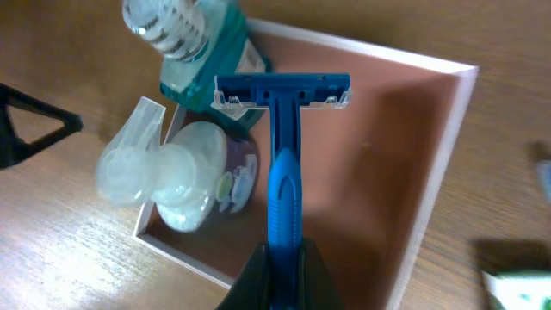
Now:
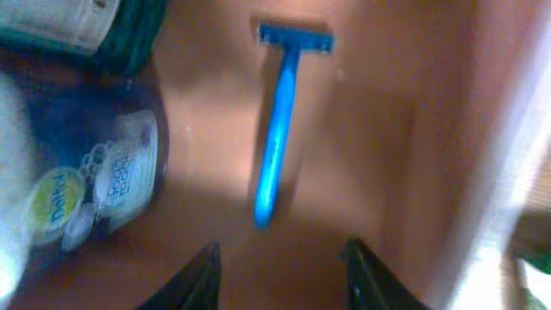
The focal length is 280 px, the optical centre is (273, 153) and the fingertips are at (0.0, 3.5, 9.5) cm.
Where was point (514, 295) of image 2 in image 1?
[483, 299]
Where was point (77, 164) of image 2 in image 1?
[232, 172]
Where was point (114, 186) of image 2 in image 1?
[238, 191]
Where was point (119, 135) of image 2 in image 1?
[245, 164]
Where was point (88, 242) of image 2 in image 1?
[225, 212]
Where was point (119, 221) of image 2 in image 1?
[235, 209]
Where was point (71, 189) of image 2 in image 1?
[228, 185]
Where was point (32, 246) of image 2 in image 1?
[213, 206]
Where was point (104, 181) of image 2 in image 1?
[236, 186]
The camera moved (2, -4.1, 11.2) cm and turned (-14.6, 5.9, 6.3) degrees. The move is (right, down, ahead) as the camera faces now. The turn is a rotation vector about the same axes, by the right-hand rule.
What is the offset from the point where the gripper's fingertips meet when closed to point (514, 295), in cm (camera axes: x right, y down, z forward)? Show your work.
Same point in image 1: (483, 299)
Lens distortion: small
Corrected for the turn = (483, 299) rotated by (14.6, -5.9, -6.3) degrees = (436, 193)
Disparity in y = 193 − 295 = -102 px
Pixels from centre = 193 − 153 = 40 px
Depth = (focal length × move down − pixels from centre × move ahead) / disparity = (280 × (-4.1) − 40 × 11.2) / (-102) = (-1148 − 448) / (-102) = -1596 / (-102) = 15.6 cm
Right of the camera ≈ 13.6 cm
Down from the camera ≈ 7.9 cm
Offset = (right, down, depth) − fingertips = (13.6, 7.9, 15.6) − (0.0, 3.5, 9.5) = (13.6, 4.4, 6.1) cm
Is that point where the fingertips would close? no
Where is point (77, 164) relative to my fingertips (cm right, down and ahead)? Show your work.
Same point in image 1: (232, 172)
Lens distortion: small
Corrected for the turn = (232, 172) rotated by (14.6, -5.9, -6.3) degrees = (200, 106)
Disparity in x = 200 − 77 = 123 px
Pixels from centre = 200 − 273 = -73 px
Depth = (focal length × move right − pixels from centre × move ahead) / disparity = (280 × 2 − (-73) × 11.2) / 123 = (560 − (-817.6)) / 123 = 1377.6 / 123 = 11.2 cm
Right of the camera = (x − centre x) × depth / focal length = (77 − 273) × 11.2 / 280 = -7.8 cm
Down from the camera = (y − centre y) × depth / focal length = (164 − 153) × 11.2 / 280 = 0.4 cm
Offset = (right, down, depth) − fingertips = (-7.8, 0.4, 11.2) − (0.0, 3.5, 9.5) = (-7.8, -3.1, 1.7) cm
Is that point where the fingertips would close? no
